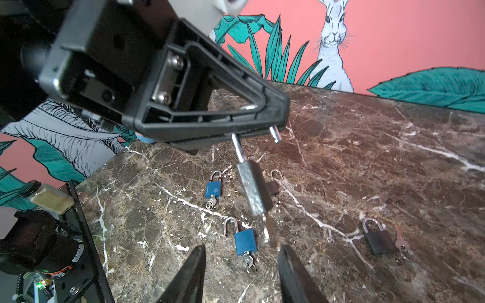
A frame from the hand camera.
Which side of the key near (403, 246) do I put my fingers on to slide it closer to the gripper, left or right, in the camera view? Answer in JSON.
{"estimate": "right"}
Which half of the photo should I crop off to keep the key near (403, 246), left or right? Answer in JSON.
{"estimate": "left"}
